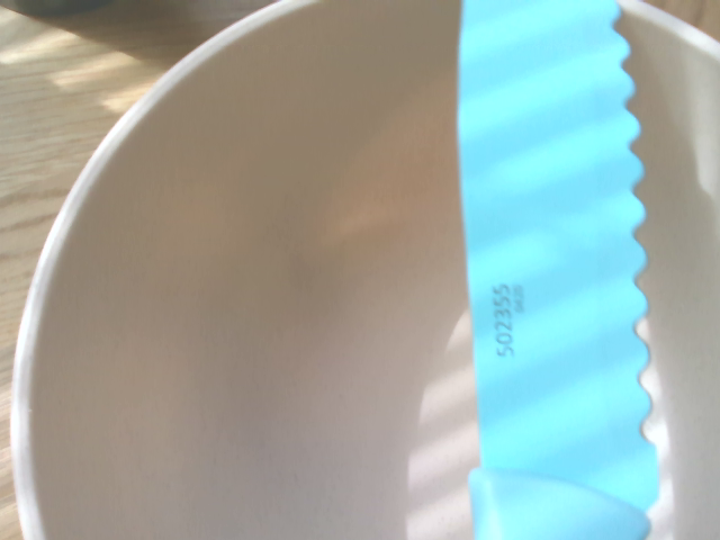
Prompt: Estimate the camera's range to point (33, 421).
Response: 143 millimetres

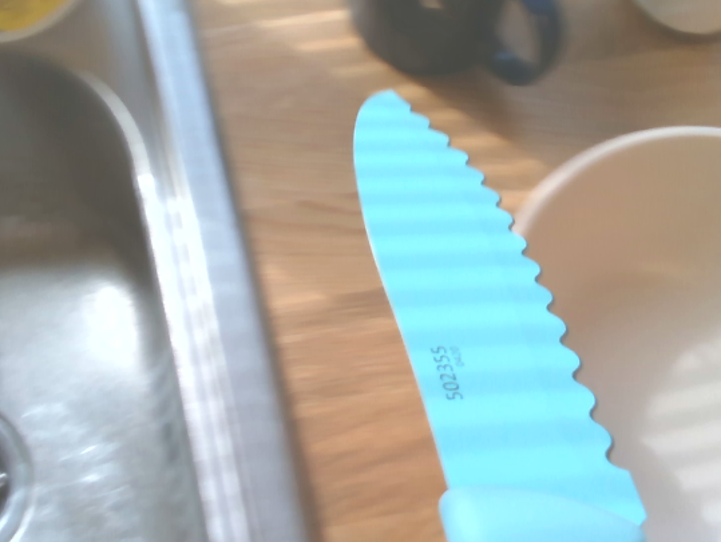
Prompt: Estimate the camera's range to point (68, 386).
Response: 545 millimetres

